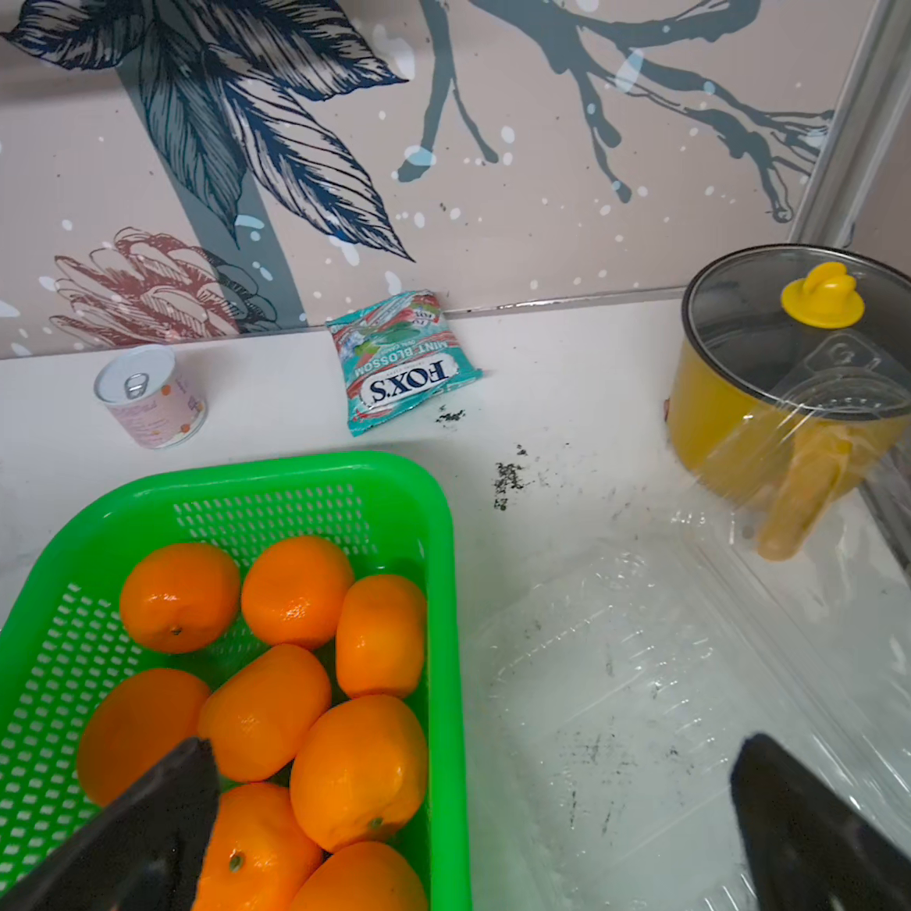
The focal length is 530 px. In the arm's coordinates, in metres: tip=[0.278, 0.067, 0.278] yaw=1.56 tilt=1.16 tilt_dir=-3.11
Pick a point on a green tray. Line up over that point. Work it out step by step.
Green tray: pixel (2, 805)
Where the gripper would land: (527, 880)
Error right in the picture ≈ -0.274 m
Error up in the picture ≈ 0.024 m
Picture right, in the arm's axes = (cos(yaw), sin(yaw)) = (cos(1.56), sin(1.56)) = (0.011, 1.000)
Picture up, in the arm's axes = (-sin(yaw), cos(yaw)) = (-1.000, 0.011)
Move = error right · picture right + error up · picture up = -0.274 · (0.011, 1.000) + 0.024 · (-1.000, 0.011) = (-0.027, -0.274) m
New position = tip + move = (0.278, 0.067) + (-0.027, -0.274) = (0.251, -0.207) m
Length of the move = √((-0.027)² + (-0.274)²) = 0.275 m
Already lined up (within 0.02 m)? 0.275 ≥ 0.02, so no
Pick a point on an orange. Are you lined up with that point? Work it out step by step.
Orange: pixel (361, 759)
Where the gripper would land: (527, 880)
Error right in the picture ≈ -0.080 m
Error up in the picture ≈ 0.042 m
Picture right, in the arm's axes = (cos(yaw), sin(yaw)) = (cos(1.56), sin(1.56)) = (0.011, 1.000)
Picture up, in the arm's axes = (-sin(yaw), cos(yaw)) = (-1.000, 0.011)
Move = error right · picture right + error up · picture up = -0.080 · (0.011, 1.000) + 0.042 · (-1.000, 0.011) = (-0.043, -0.080) m
New position = tip + move = (0.278, 0.067) + (-0.043, -0.080) = (0.235, -0.013) m
Length of the move = √((-0.043)² + (-0.080)²) = 0.091 m
Lined up (within 0.02 m)? 0.091 ≥ 0.02, so no
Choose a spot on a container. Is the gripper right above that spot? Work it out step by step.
Container: pixel (788, 310)
Where the gripper would land: (527, 880)
Error right in the picture ≈ 0.197 m
Error up in the picture ≈ 0.280 m
Picture right, in the arm's axes = (cos(yaw), sin(yaw)) = (cos(1.56), sin(1.56)) = (0.011, 1.000)
Picture up, in the arm's axes = (-sin(yaw), cos(yaw)) = (-1.000, 0.011)
Move = error right · picture right + error up · picture up = 0.197 · (0.011, 1.000) + 0.280 · (-1.000, 0.011) = (-0.278, 0.200) m
New position = tip + move = (0.278, 0.067) + (-0.278, 0.200) = (0.000, 0.267) m
Length of the move = √((-0.278)² + 0.200²) = 0.342 m
Lined up (within 0.02 m)? 0.342 ≥ 0.02, so no
